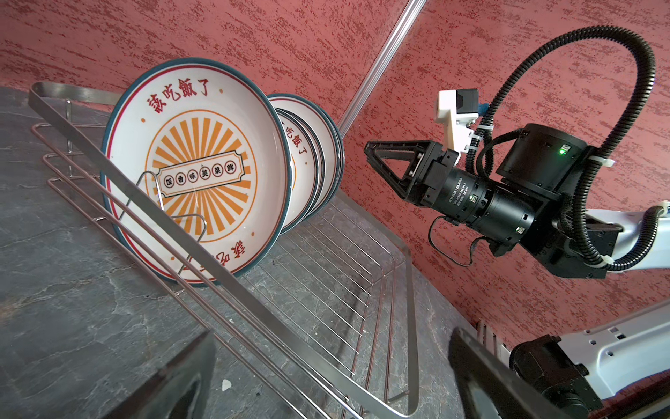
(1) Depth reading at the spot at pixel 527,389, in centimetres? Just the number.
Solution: 6.4
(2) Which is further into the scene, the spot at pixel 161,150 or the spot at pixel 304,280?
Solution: spot at pixel 304,280
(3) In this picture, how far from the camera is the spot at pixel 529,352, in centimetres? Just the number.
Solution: 36.5
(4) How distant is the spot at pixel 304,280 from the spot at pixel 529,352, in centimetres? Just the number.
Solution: 36.6
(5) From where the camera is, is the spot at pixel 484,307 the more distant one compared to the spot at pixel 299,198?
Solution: Yes
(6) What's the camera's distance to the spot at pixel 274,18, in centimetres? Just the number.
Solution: 51.5
